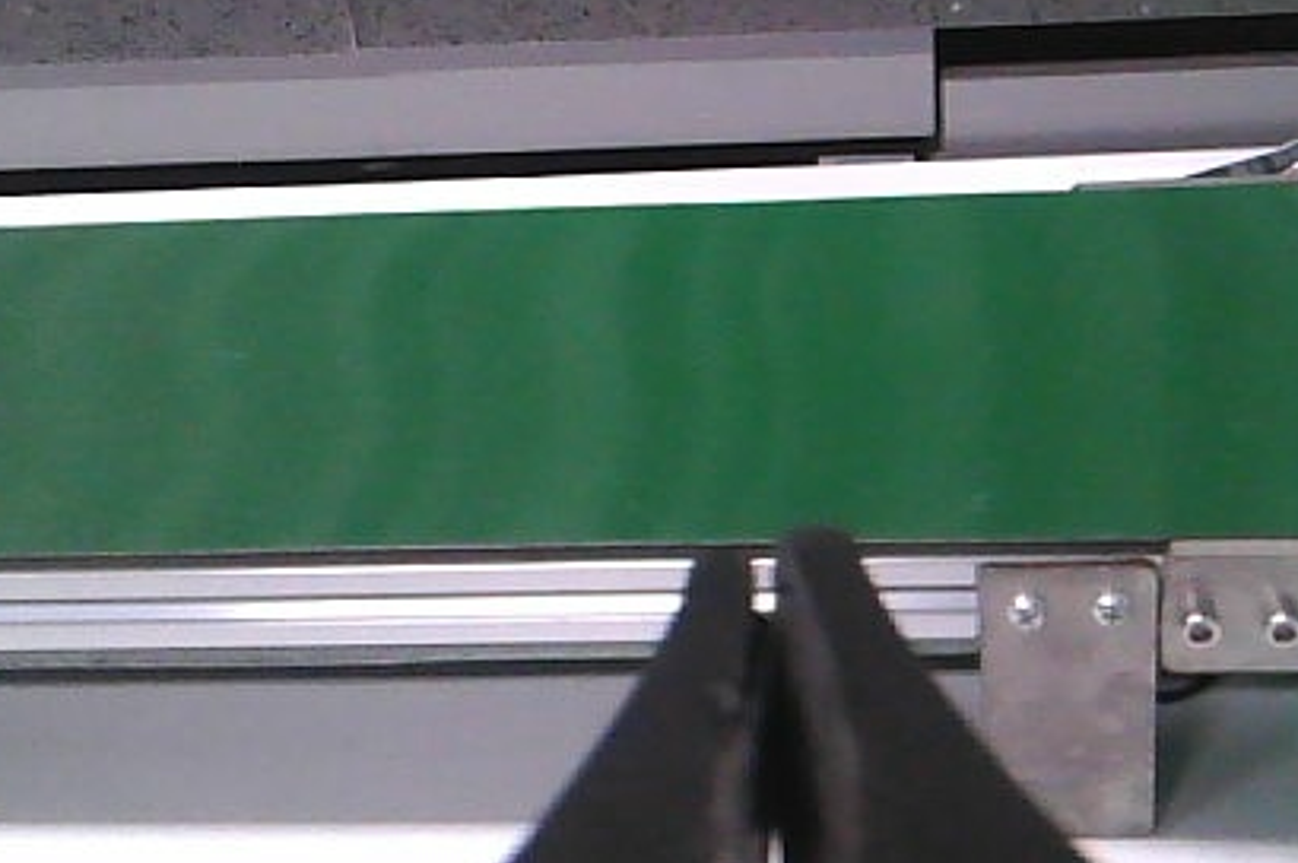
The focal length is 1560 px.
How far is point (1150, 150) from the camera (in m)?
0.61
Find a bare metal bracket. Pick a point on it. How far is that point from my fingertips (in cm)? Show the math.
Where the fingertips would meet: pixel (798, 661), depth ≈ 11.7 cm
Bare metal bracket: pixel (1071, 699), depth ≈ 30.6 cm
Ahead = object depth − fingertip depth = 30.6 − 11.7 = 18.9 cm
Right of the fingertips ≈ 5.8 cm
Down from the fingertips ≈ 5.9 cm
Total distance = √(ahead² + right² + down²) = √(18.9² + 5.8² + 5.9²) = 20.6 cm
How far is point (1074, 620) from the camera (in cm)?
29.7
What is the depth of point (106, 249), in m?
0.43
